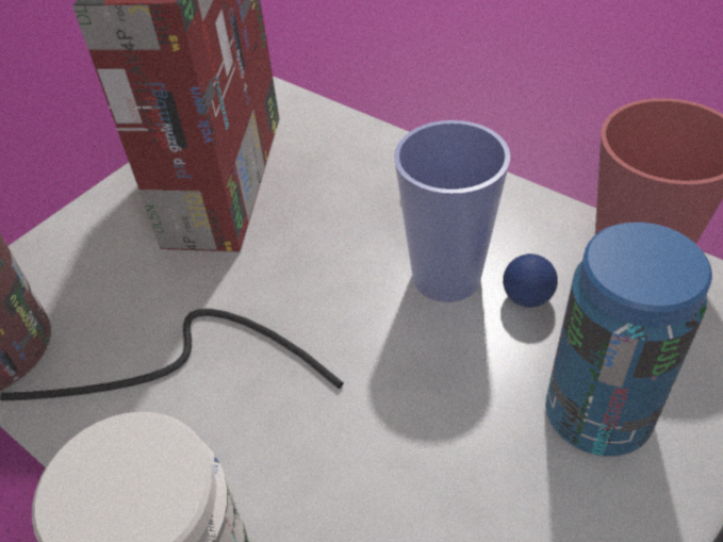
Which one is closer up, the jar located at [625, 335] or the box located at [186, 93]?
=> The jar.
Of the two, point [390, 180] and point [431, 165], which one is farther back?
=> Point [390, 180].
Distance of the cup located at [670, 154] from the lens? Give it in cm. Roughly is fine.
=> 52 cm.
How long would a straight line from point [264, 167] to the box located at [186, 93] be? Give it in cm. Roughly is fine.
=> 17 cm.
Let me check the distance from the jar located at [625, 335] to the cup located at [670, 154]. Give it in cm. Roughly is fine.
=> 21 cm.
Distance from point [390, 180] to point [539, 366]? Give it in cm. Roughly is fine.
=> 21 cm.
